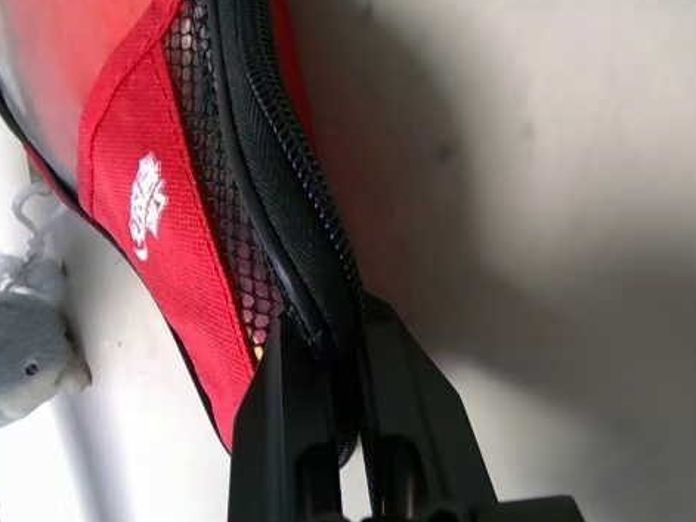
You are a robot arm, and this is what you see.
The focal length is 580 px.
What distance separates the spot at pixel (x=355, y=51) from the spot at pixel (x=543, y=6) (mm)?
About 51mm
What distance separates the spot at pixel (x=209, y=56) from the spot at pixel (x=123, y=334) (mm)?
About 177mm
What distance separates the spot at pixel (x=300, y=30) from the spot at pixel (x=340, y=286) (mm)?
About 88mm
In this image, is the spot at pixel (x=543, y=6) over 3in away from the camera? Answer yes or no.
Yes
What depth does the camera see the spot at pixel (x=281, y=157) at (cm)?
About 11.0cm
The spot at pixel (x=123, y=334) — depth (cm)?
About 26.8cm
